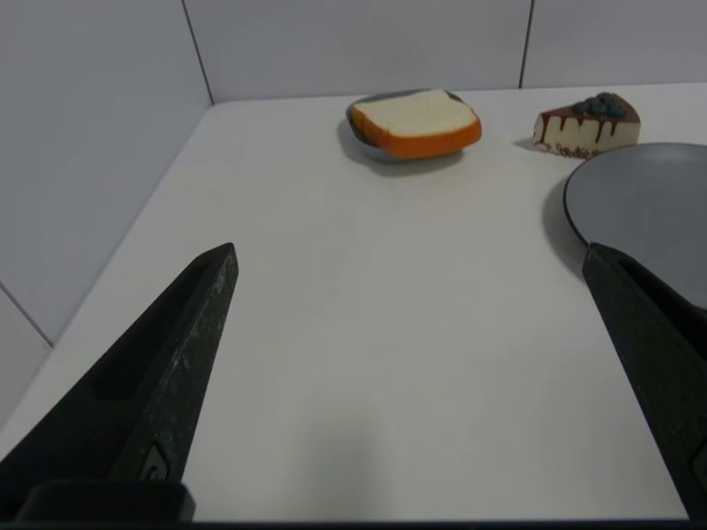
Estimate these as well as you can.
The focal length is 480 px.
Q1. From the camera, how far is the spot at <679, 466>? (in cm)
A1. Close to 8.2 centimetres.

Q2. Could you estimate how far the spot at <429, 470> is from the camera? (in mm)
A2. It's roughly 260 millimetres from the lens.

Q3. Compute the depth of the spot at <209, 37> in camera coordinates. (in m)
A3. The spot at <209, 37> sits about 0.583 metres away.

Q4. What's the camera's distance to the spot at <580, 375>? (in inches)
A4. About 11.5 inches from the camera.

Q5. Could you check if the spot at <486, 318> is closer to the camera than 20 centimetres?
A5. No

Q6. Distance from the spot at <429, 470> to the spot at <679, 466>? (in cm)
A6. They're about 19.5 centimetres apart.

